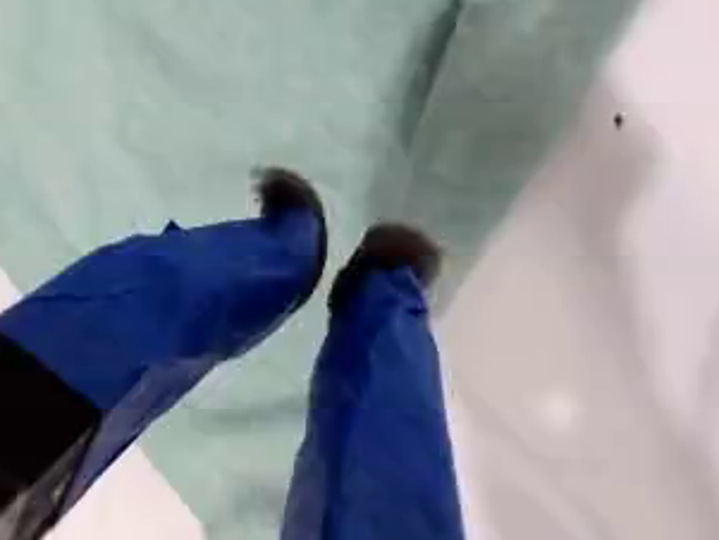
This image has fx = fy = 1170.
* **the surface at (x=201, y=514) observed depth:** 0.353 m.
* **lens-to-surface at (x=75, y=230) distance:** 0.360 m.
* **direct distance the surface at (x=493, y=467)–the surface at (x=256, y=519):** 0.080 m.
* **sensor-to-surface at (x=665, y=264) distance:** 0.274 m.
* **camera range to the surface at (x=247, y=53):** 0.313 m.
* **the surface at (x=584, y=512) vs the surface at (x=256, y=519) nearer:** The surface at (x=584, y=512).
* **the surface at (x=493, y=467) camera depth:** 0.306 m.
